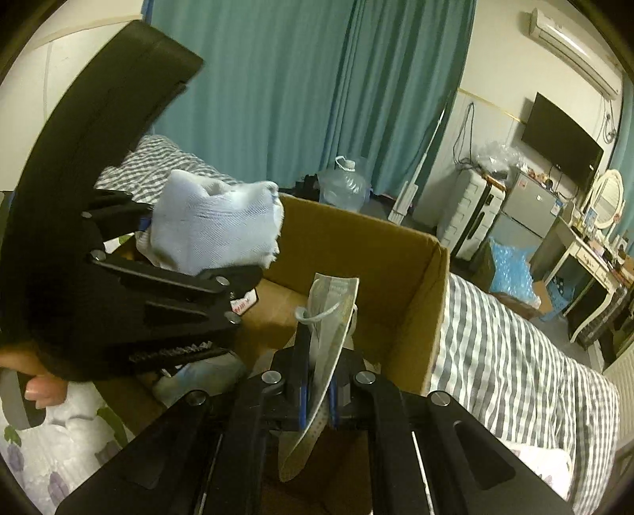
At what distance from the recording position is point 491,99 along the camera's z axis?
1.069m

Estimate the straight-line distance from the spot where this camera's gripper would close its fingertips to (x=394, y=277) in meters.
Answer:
0.089

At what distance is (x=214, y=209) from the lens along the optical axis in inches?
4.37

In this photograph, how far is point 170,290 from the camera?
0.088m

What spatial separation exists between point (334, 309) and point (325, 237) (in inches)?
3.88

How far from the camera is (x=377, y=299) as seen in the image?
0.210 meters

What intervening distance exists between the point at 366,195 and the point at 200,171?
1.227 meters

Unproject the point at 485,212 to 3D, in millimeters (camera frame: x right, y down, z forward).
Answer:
(1025, -326, 1205)

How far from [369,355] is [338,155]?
79.97 inches

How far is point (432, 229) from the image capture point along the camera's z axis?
1800 millimetres

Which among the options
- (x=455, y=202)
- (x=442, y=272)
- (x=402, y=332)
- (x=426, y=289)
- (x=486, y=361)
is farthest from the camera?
(x=455, y=202)

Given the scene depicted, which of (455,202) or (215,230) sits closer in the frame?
(215,230)

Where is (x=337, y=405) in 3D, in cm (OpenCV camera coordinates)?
(0.7, 4.5, 7.0)

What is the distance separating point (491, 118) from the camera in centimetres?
114.3

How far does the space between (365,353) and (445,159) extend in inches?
71.69

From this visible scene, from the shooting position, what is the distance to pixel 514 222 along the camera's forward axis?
113.4 cm

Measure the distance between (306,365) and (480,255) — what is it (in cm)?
161.6

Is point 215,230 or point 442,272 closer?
point 215,230

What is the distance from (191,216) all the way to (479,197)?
153.3 cm

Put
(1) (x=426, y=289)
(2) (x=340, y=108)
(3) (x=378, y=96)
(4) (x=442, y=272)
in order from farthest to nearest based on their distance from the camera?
1. (2) (x=340, y=108)
2. (3) (x=378, y=96)
3. (1) (x=426, y=289)
4. (4) (x=442, y=272)

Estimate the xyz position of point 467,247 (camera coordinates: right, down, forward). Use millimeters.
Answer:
(989, -125, 1380)

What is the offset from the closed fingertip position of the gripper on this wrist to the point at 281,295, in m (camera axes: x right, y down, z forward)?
(-0.036, -0.006, 0.117)

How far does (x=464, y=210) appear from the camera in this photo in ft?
4.189

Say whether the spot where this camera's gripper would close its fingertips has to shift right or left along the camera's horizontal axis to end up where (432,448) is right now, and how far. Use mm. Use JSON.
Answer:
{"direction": "right", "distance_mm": 31}

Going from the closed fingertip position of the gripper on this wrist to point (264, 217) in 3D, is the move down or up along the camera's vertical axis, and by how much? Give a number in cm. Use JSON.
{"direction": "up", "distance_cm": 6.2}

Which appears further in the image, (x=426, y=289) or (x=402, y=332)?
(x=402, y=332)

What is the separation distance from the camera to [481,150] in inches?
51.44
